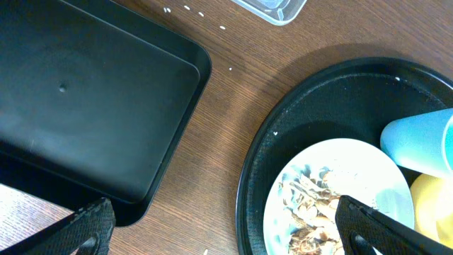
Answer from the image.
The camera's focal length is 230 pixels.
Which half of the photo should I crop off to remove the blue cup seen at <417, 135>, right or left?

Right

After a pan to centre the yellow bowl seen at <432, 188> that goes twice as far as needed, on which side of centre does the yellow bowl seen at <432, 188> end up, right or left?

Left

